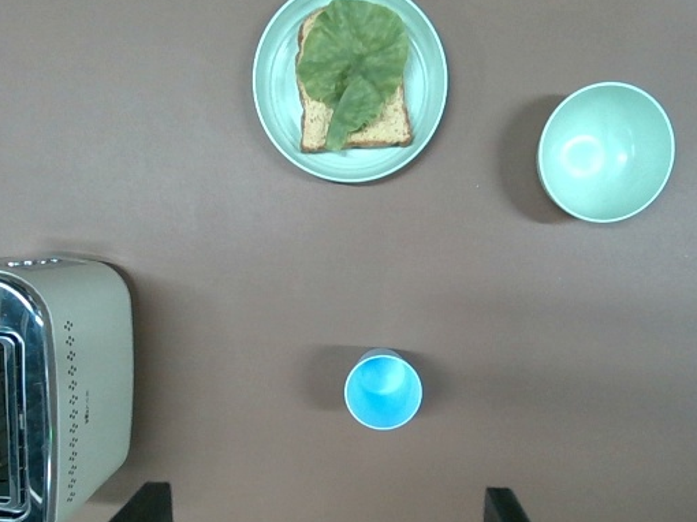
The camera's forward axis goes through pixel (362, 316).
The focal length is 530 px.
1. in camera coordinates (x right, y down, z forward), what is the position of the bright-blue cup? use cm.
(2.3, 8.3, 59.4)
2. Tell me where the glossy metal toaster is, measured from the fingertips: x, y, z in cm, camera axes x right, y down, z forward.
(-26.8, 0.6, 26.8)
